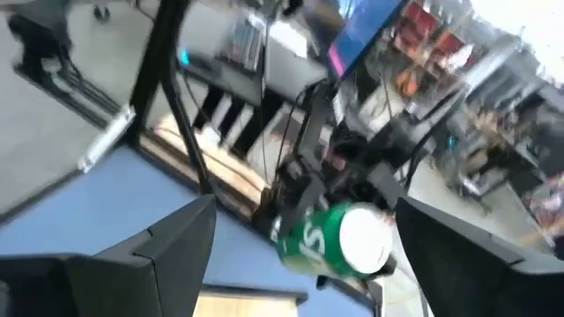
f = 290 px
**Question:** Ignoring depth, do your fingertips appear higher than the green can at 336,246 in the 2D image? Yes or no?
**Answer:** yes

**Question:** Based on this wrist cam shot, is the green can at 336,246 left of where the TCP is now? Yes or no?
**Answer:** no

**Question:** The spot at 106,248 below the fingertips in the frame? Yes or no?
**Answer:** yes

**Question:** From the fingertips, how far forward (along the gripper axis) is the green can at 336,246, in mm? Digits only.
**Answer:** 115

